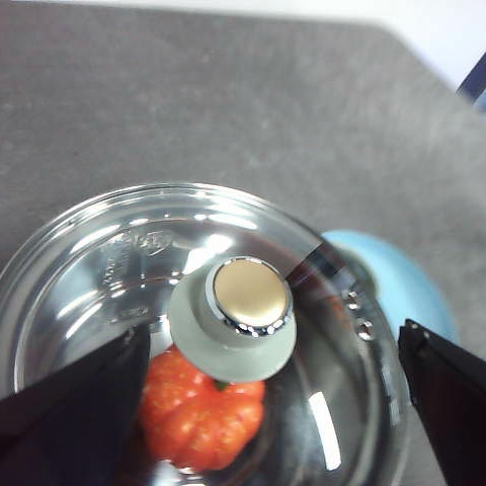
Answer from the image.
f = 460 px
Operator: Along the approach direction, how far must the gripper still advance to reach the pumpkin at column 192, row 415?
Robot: 100 mm
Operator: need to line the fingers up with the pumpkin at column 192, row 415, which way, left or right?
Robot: left
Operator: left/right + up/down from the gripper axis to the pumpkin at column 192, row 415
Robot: left: 48 mm and down: 115 mm
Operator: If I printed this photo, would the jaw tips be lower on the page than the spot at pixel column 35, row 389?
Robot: no
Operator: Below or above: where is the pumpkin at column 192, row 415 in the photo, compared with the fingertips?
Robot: below
